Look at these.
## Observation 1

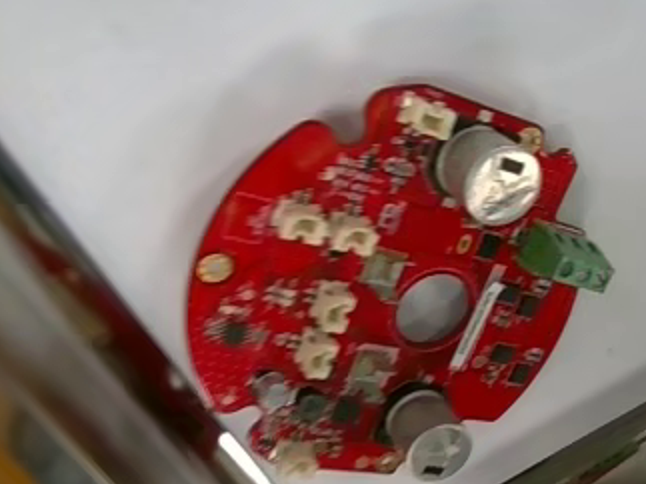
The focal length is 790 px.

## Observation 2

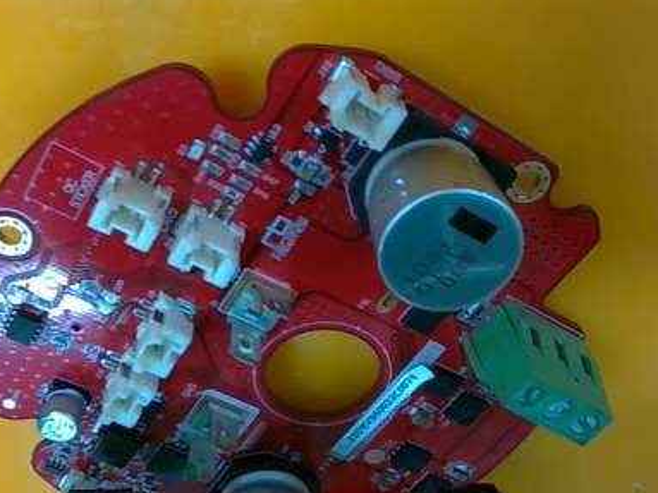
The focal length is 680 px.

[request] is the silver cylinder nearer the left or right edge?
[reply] right
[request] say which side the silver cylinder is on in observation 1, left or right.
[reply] right
